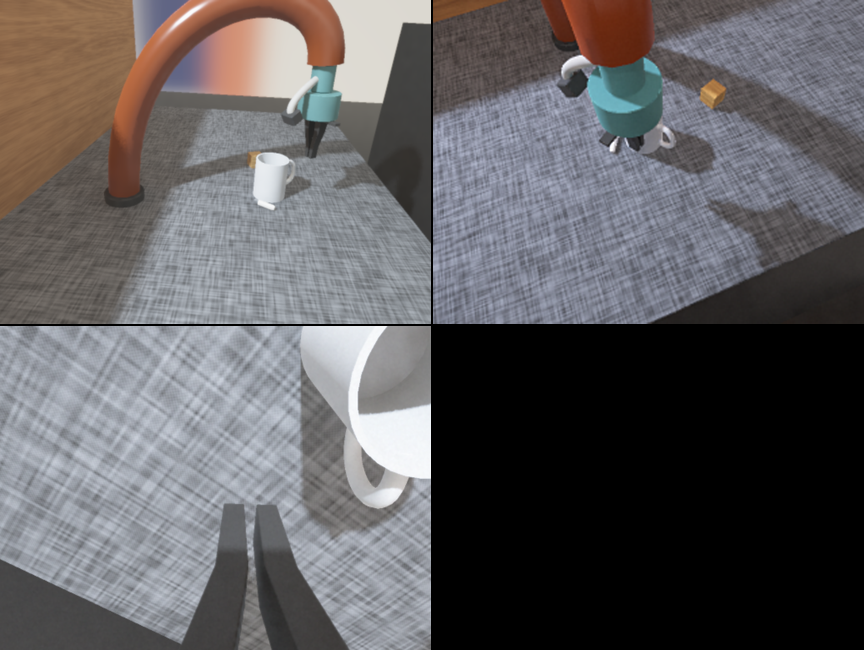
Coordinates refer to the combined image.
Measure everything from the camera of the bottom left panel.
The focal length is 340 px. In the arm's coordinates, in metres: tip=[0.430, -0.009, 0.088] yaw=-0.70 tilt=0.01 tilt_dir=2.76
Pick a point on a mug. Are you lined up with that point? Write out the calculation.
Mug: at (404, 371)
Spot straight below the gripper: (240, 406)
Error right in the picture: about 0.097 m
Error up in the picture: about 0.028 m
Picture right, in the arm's axes = (cos(yaw), sin(yaw)) = (cos(-0.70), sin(-0.70)) = (0.765, -0.644)
Picture up, in the arm's axes = (-sin(yaw), cos(yaw)) = (0.644, 0.765)
Move = error right * picture right + error up * picture up = 0.097 * (0.765, -0.644) + 0.028 * (0.644, 0.765) = (0.092, -0.041) m
Goal = tip + move = (0.430, -0.009) + (0.092, -0.041) = (0.522, -0.050) m
Distance to move = sqrt(0.092^2 + (-0.041)^2) = 0.101 m
Lined up (within 0.02 m)? 0.101 >= 0.02, so no
